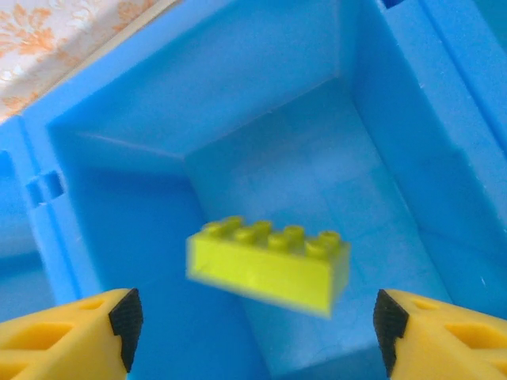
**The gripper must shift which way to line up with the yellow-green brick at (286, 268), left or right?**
Right.

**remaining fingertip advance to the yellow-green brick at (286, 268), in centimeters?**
2.4 cm.

